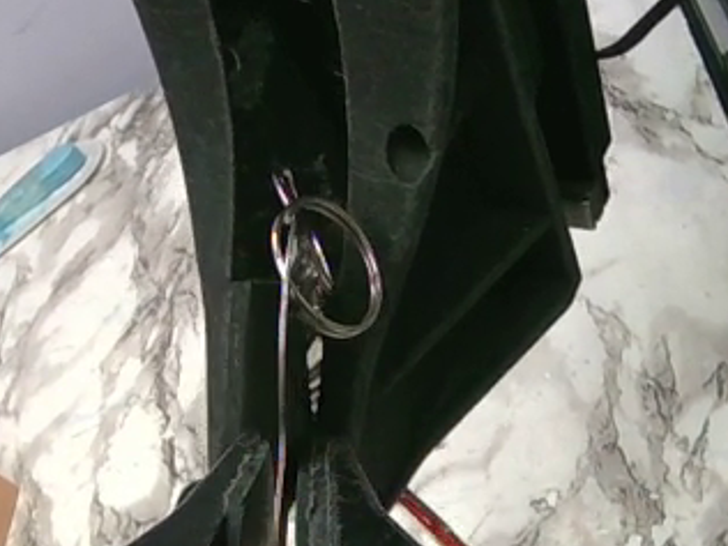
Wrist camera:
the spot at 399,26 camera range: 0.139 metres
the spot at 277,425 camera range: 0.162 metres
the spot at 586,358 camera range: 0.388 metres
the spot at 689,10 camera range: 0.501 metres
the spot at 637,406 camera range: 0.362 metres
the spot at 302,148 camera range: 0.180 metres
